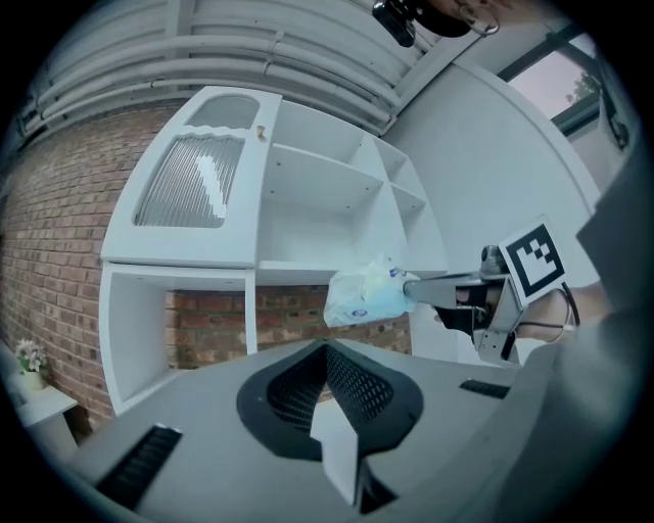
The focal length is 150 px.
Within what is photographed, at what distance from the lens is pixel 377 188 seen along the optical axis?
1.697 feet

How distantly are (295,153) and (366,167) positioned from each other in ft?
1.143

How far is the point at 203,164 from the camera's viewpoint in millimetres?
234

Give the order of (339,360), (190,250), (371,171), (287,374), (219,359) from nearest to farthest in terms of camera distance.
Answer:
(287,374) < (339,360) < (190,250) < (219,359) < (371,171)

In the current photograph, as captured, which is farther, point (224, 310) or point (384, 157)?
point (384, 157)

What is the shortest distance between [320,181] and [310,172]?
0.052 metres

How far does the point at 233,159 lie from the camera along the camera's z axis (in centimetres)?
26.3

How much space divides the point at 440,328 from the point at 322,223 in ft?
2.249

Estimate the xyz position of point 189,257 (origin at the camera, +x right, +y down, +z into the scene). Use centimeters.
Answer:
(-20.6, -0.6, 18.5)

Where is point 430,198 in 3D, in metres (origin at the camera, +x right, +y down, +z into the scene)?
(0.690, -0.423, 0.877)

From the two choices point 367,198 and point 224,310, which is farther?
point 367,198

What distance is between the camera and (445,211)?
79.6 cm

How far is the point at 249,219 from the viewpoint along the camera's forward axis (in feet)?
0.790

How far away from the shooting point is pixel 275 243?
51.0 centimetres

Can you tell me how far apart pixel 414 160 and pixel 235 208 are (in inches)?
50.85

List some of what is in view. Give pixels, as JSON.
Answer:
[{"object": "pack", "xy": [366, 298]}]

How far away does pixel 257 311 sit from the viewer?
19.24 inches

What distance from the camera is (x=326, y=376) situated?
97mm
